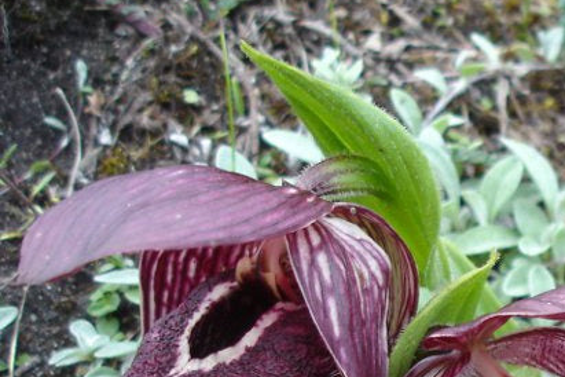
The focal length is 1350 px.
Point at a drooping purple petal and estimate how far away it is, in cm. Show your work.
Position in the image: (161, 218)
Opposite edges: (24, 240), (326, 201)
Span in pixels = √((326 - 24)² + (240 - 201)²) = 305 px
Physical span ≈ 5.4 cm
Depth = focal length × physical span / span in pixels = 1350 × 5.4 / 305 = 23.9 cm
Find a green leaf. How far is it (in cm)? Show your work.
Position in the image: (371, 142)
Opposite edges: (245, 43), (437, 230)
Span in pixels = √((437 - 245)² + (230 - 43)²) = 268 px
Physical span ≈ 5.6 cm
Depth = focal length × physical span / span in pixels = 1350 × 5.6 / 268 = 28.2 cm
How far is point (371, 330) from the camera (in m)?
0.265
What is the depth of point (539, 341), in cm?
28.7
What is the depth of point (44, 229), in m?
0.242
